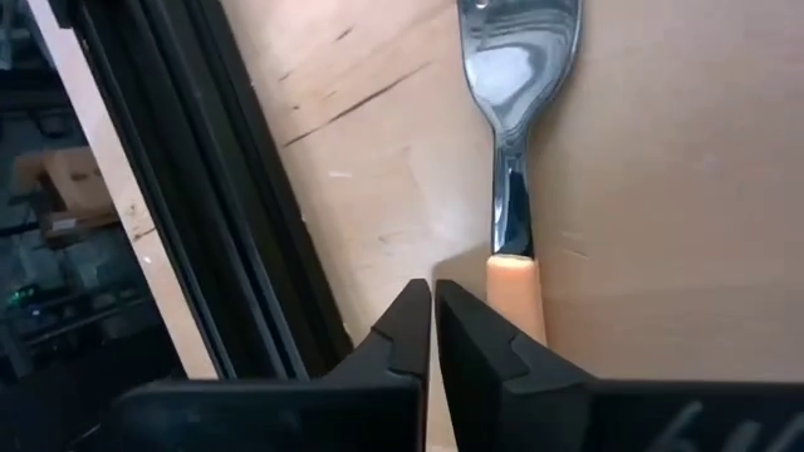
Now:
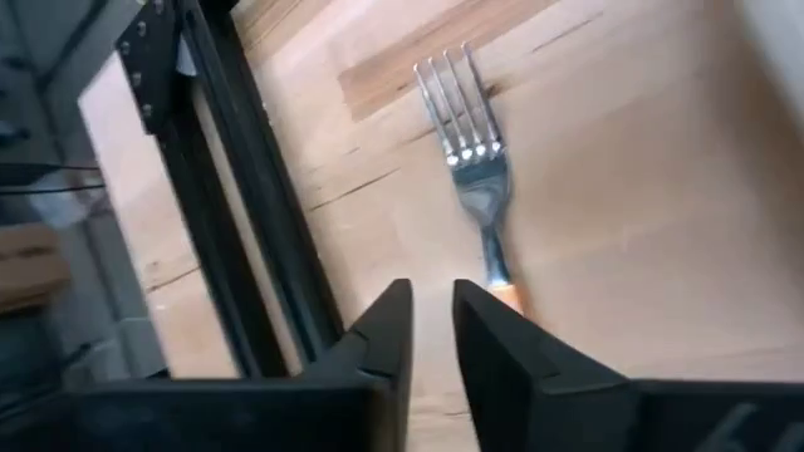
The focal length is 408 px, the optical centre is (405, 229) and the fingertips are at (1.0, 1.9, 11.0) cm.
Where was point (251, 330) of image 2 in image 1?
[218, 315]
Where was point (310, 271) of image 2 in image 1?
[284, 247]
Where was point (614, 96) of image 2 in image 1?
out of view
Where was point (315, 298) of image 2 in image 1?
[290, 288]
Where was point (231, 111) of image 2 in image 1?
out of view
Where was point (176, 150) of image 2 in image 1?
[97, 49]
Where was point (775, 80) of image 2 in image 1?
out of view
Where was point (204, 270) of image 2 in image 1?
[161, 228]
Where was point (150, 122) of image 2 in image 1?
[56, 9]
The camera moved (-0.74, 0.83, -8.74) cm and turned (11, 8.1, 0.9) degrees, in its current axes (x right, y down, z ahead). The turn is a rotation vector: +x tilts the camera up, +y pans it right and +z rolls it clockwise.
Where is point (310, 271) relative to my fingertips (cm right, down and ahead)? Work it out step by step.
In image 1: (284, 247)
Lens distortion: small
With the camera's turn undone = (284, 247) rotated by (-11, -8.1, -0.9) degrees = (214, 333)
Disparity in x = 214 - 310 = -96 px
Pixels from centre = 214 - 405 = -191 px
Depth = (focal length × move right - pixels from centre × move ahead) / disparity = (408 × (-0.74) - (-191) × (-8.74)) / (-96) = (-301.92 - 1669.34) / (-96) = -1971.26 / (-96) = 20.5 cm
Right of the camera = (x - centre x) × depth / focal length = (310 - 405) × 20.5 / 408 = -4.8 cm
Down from the camera = (y - centre y) × depth / focal length = (271 - 229) × 20.5 / 408 = 2.1 cm
Offset = (right, down, depth) - fingertips = (-4.8, 2.1, 20.5) - (1.0, 1.9, 11.0) = (-5.8, 0.2, 9.5) cm
Between the fingers? no
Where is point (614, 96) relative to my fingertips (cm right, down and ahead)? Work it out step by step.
In image 1: out of view, so can't triangulate
Depth ≈ 14.1 cm
Right of the camera = (x - centre x) × depth / focal length = (614 - 405) × 14.1 / 408 = 7.2 cm
Down from the camera = (y - centre y) × depth / focal length = (96 - 229) × 14.1 / 408 = -4.6 cm
Offset = (right, down, depth) - fingertips = (7.2, -4.6, 14.1) - (1.0, 1.9, 11.0) = (6.2, -6.5, 3.1) cm
Between the fingers? no
